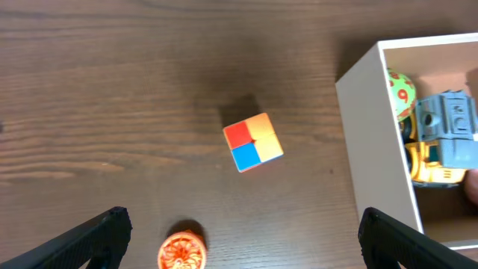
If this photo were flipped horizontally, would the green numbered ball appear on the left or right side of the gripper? left
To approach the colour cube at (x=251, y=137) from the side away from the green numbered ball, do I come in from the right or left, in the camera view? left
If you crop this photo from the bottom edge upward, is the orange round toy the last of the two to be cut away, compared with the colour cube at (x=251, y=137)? no
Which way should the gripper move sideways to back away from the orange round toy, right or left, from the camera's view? right
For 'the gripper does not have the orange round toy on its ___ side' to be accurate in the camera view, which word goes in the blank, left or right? right
